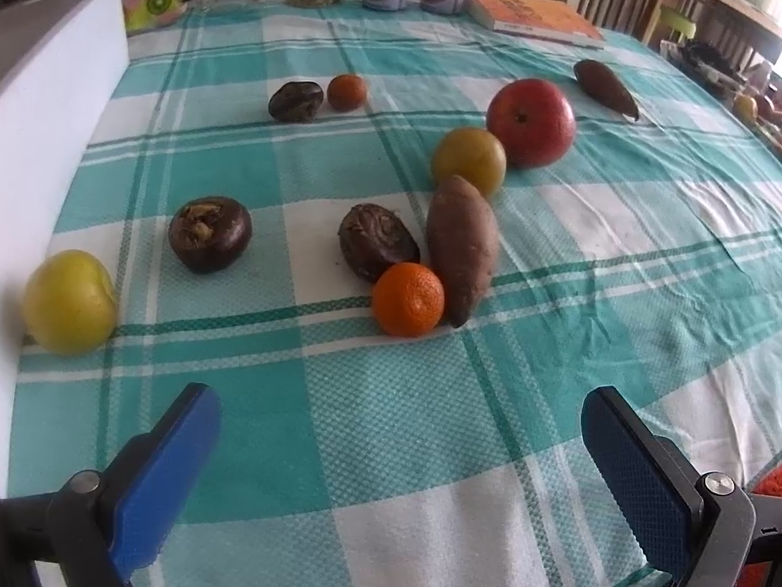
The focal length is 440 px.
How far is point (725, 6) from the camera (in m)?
2.092
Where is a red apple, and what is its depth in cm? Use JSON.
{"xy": [529, 112], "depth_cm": 28.5}
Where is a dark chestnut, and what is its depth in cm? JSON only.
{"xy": [210, 229], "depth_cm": 20.6}
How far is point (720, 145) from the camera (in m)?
0.444
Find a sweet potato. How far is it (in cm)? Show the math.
Location: (461, 232)
Edge pixels: (429, 255), (499, 244)
Size in pixels = √((499 − 429)² + (255 − 244)²) = 71 px
True size ≈ 3.6 cm
Distance = focal length × true size / size in pixels = 440 × 3.6 / 71 = 22.3 cm
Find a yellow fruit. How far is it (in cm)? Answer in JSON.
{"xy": [67, 300], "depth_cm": 15.1}
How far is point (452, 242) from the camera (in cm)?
21.7
